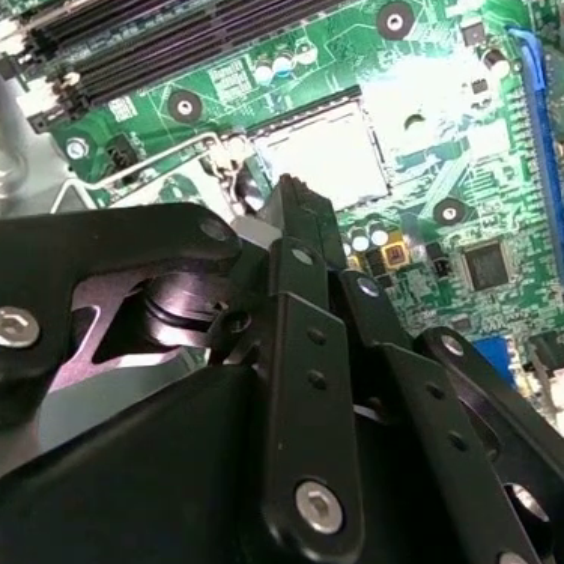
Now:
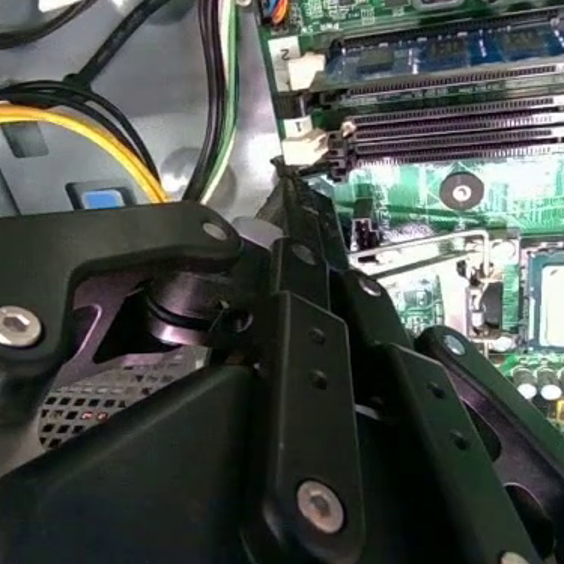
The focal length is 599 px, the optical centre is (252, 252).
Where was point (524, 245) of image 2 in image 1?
[248, 136]
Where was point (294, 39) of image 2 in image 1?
[9, 20]
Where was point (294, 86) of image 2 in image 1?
[4, 49]
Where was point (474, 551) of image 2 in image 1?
on the gripper
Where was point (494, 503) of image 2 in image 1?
on the gripper
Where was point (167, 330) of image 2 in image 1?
moved
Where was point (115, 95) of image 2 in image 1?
out of view
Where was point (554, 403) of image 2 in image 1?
hidden
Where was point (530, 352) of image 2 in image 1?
hidden
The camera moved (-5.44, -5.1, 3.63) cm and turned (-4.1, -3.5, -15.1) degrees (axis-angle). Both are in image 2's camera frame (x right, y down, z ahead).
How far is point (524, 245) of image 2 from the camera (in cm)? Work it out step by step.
In image 1: (248, 136)
Lens distortion: small
With the camera's turn undone = (248, 136) rotated by (4.1, 3.5, 15.1) degrees = (321, 99)
Shift in x = 321 − 524 = -203 px
Pixels from centre = 321 − 252 = 69 px
Depth = (focal length × move right − pixels from centre × move ahead) / shift = (599 × (-5.44) − 69 × 3.63) / (-203) = (-3258.56 − 250.47) / (-203) = -3509.03 / (-203) = 17.3 cm
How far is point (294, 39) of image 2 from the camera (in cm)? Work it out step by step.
In image 1: (9, 20)
Lens distortion: small
With the camera's turn undone = (9, 20) rotated by (4.1, 3.5, 15.1) degrees = (117, -77)
Shift in x = 117 − 294 = -177 px
Pixels from centre = 117 − 252 = -135 px
Depth = (focal length × move right − pixels from centre × move ahead) / shift = (599 × (-5.44) − (-135) × 3.63) / (-177) = (-3258.56 − (-490.05)) / (-177) = -2768.51 / (-177) = 15.6 cm
